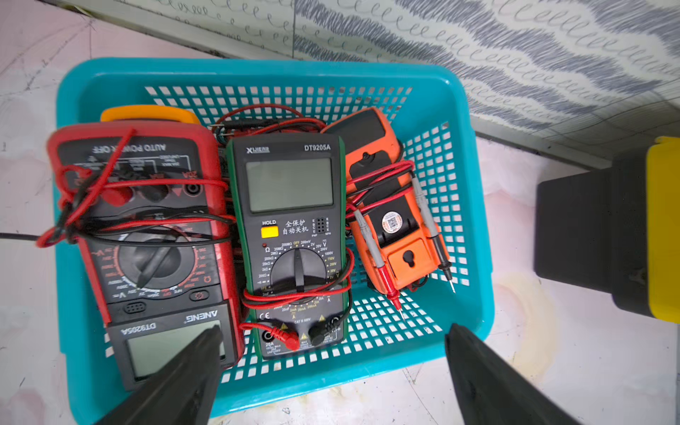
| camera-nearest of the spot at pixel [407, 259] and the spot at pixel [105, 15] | The spot at pixel [407, 259] |
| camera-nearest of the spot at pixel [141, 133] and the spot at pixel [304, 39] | The spot at pixel [141, 133] |
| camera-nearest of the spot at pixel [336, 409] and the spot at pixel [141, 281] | The spot at pixel [141, 281] |
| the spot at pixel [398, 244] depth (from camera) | 9.2in |
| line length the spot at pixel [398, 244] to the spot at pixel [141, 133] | 8.4in |
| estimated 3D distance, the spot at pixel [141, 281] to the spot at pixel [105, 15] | 13.1in |
